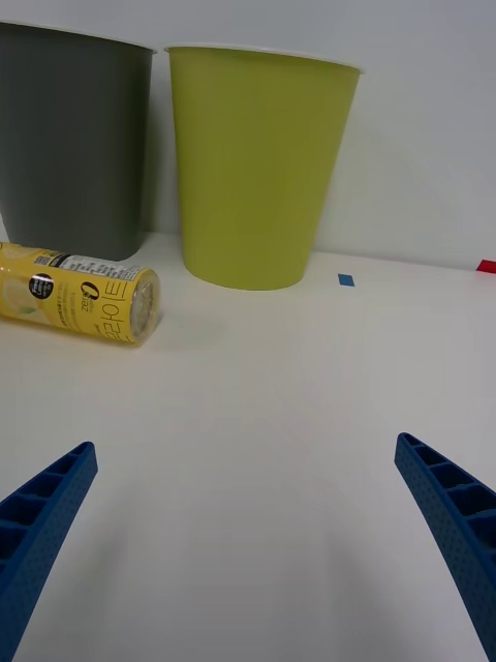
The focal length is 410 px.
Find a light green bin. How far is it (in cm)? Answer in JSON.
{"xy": [257, 155], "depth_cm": 38.5}
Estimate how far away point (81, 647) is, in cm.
15.9
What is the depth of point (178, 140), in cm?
42.8
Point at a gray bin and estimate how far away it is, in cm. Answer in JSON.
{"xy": [72, 131], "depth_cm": 39.6}
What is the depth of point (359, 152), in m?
0.54
